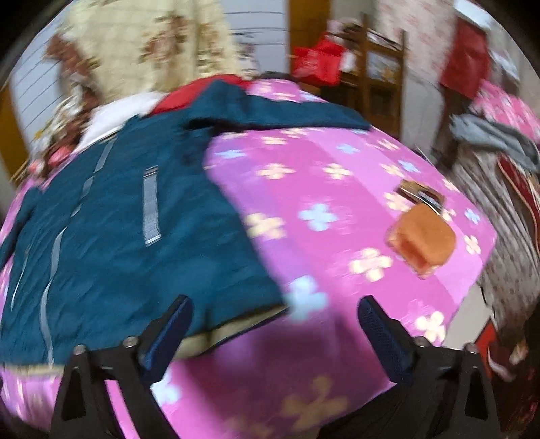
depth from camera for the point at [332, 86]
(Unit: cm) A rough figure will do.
89 cm
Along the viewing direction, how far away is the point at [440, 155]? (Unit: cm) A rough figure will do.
102 cm
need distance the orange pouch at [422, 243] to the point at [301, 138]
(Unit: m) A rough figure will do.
0.29 m
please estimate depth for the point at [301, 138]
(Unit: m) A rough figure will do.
0.35 m
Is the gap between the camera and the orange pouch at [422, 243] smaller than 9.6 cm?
No
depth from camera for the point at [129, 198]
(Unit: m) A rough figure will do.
0.23 m
